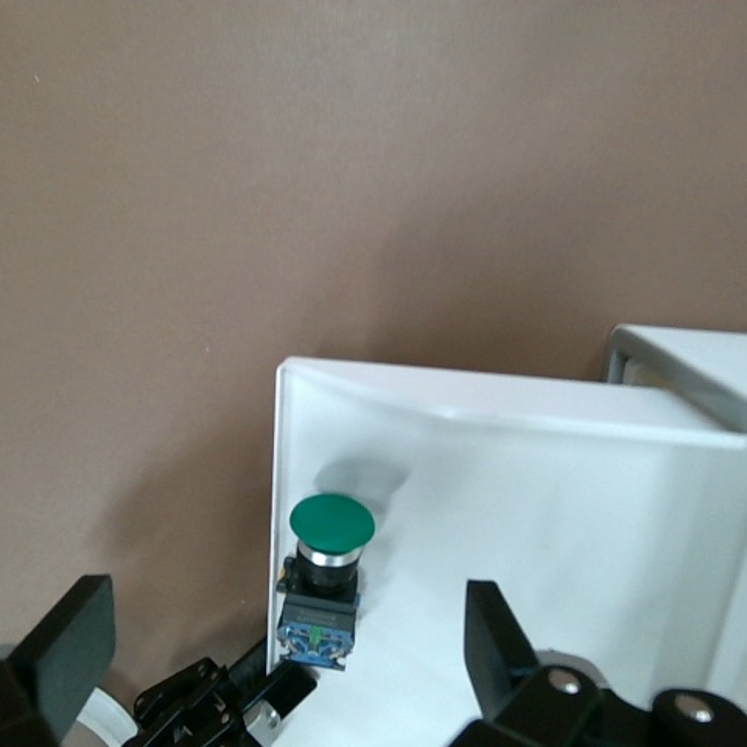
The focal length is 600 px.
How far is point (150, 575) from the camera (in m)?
0.406
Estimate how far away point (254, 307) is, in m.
0.344
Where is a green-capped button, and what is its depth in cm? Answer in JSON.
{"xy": [332, 522], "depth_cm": 27.2}
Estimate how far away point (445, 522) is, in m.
0.275
